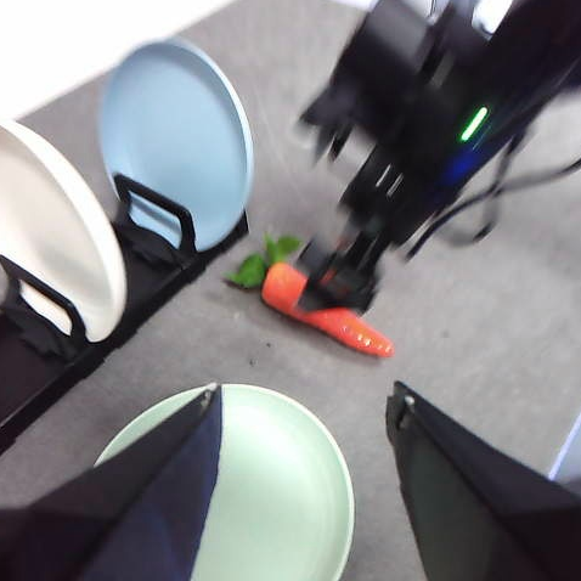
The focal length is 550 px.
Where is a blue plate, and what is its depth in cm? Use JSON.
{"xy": [174, 134], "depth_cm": 55.5}
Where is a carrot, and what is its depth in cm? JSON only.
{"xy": [286, 282], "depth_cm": 52.2}
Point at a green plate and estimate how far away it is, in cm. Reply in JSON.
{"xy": [280, 523], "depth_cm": 41.3}
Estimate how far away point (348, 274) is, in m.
0.419
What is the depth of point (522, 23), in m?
0.279
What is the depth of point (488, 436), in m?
0.458
